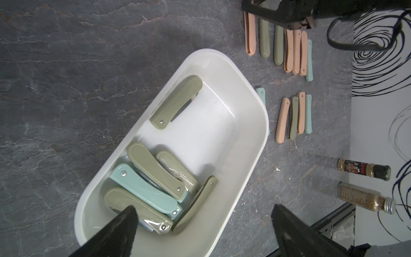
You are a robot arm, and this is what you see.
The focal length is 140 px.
Moving forward 30 centimeters along where it's aimed, does the hand stay short of the storage box near [211, 137]?
[a] No [b] Yes
Answer: [a] No
Sideways, where's the storage box near [211, 137] compared to the fingertips in cm?
Answer: right: 1.4 centimeters
